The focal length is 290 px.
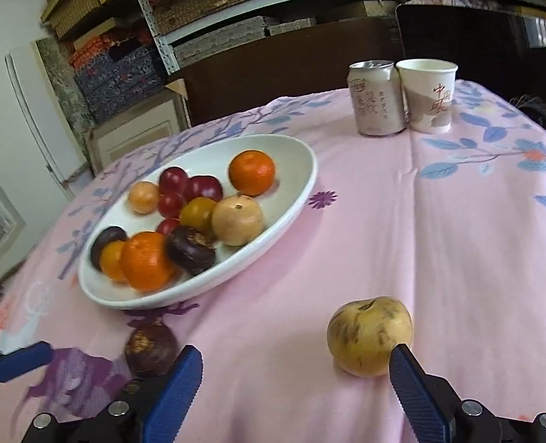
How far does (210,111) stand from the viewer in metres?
1.158

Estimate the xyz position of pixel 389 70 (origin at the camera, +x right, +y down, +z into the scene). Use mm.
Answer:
(127, -180, 289)

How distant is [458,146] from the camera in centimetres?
26.1

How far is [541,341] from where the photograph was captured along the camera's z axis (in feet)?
0.313

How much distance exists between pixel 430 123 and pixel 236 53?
96.3 cm

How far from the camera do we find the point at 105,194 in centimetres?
51.0

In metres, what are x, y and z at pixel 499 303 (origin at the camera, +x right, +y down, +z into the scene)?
(0.125, 0.040, 0.123)

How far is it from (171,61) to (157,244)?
1.210 m

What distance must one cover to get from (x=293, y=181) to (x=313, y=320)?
14.1 cm

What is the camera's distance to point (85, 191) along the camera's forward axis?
595 millimetres

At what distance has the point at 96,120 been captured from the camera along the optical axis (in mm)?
1381

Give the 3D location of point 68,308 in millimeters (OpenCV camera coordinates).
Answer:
(-235, 85, 264)

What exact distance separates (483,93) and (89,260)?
0.602 meters

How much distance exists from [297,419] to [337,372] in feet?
0.107

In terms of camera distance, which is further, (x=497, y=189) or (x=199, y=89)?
(x=199, y=89)

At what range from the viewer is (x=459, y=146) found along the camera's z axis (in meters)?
0.261

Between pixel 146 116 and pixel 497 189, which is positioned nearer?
pixel 497 189

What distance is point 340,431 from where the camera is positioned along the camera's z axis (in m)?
0.109

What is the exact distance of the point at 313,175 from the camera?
22.8 cm

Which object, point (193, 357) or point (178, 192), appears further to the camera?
point (178, 192)

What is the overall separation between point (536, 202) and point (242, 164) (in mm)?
255

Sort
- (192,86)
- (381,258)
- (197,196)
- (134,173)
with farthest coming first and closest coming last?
(192,86) > (134,173) > (197,196) > (381,258)

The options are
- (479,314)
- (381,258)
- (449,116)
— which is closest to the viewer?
(479,314)
